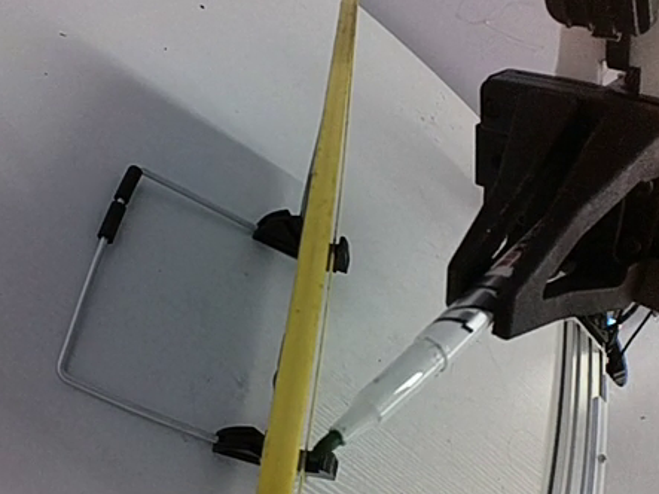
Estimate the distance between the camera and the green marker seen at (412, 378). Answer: The camera is separated from the green marker seen at (412, 378) by 102 millimeters.
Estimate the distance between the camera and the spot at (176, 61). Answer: The camera is separated from the spot at (176, 61) by 410 millimeters.
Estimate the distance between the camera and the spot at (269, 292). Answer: The camera is separated from the spot at (269, 292) by 349 millimeters.
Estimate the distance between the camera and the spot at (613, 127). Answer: The camera is separated from the spot at (613, 127) by 133 millimeters.
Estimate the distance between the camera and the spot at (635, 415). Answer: The camera is separated from the spot at (635, 415) by 604 millimeters.
